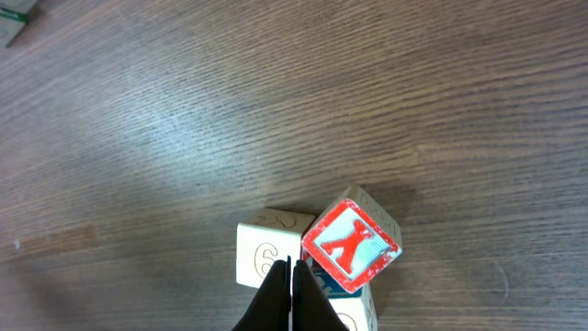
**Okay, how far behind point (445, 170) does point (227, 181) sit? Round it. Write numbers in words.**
three centimetres

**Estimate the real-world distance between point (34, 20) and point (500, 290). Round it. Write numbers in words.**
thirty-one centimetres

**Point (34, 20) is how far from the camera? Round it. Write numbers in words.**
twenty centimetres

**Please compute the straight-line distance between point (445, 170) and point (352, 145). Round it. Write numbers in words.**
four centimetres

